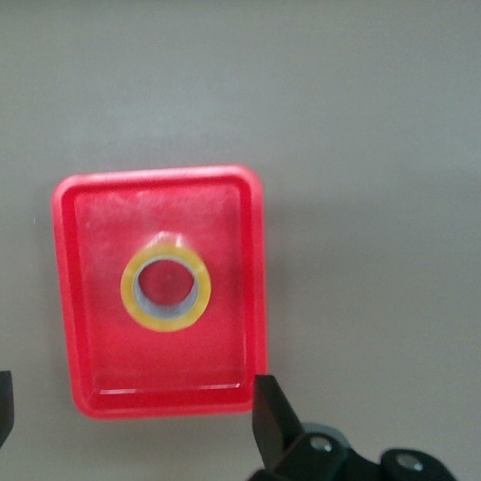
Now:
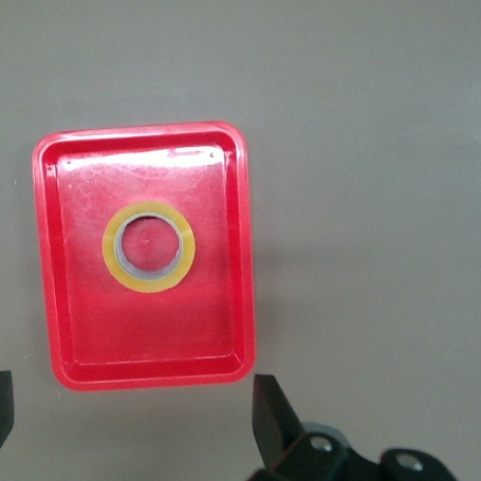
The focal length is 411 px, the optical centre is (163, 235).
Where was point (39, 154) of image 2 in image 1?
[58, 196]
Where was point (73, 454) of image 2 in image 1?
[92, 474]
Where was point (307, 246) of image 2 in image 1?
[319, 283]
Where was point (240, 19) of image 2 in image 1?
[257, 60]
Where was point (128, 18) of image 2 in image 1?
[145, 59]
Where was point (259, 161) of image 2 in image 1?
[274, 201]
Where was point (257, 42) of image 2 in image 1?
[273, 84]
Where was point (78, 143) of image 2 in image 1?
[96, 185]
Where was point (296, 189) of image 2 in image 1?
[310, 228]
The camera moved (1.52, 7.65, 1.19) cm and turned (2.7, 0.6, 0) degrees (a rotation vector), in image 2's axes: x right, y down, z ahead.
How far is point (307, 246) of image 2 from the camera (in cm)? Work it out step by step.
Same point in image 1: (319, 283)
Lens distortion: small
Corrected for the turn = (319, 283) rotated by (-2.7, -0.6, 0) degrees = (315, 303)
Shift in y = 303 - 246 = 57 px
Pixels from centre = 303 - 235 = 68 px
Depth = (focal length * move down - pixels from centre * move ahead) / shift = (411 * 7.65 - 68 * 1.19) / 57 = (3144.15 - 80.92) / 57 = 3063.23 / 57 = 53.7 cm
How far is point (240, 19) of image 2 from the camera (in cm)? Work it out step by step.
Same point in image 1: (257, 60)
Lens distortion: small
Corrected for the turn = (257, 60) rotated by (-2.7, -0.6, 0) degrees = (251, 83)
Shift in y = 83 - 19 = 64 px
Pixels from centre = 83 - 235 = -152 px
Depth = (focal length * move down - pixels from centre * move ahead) / shift = (411 * 7.65 - (-152) * 1.19) / 64 = (3144.15 - (-180.88)) / 64 = 3325.03 / 64 = 52.0 cm
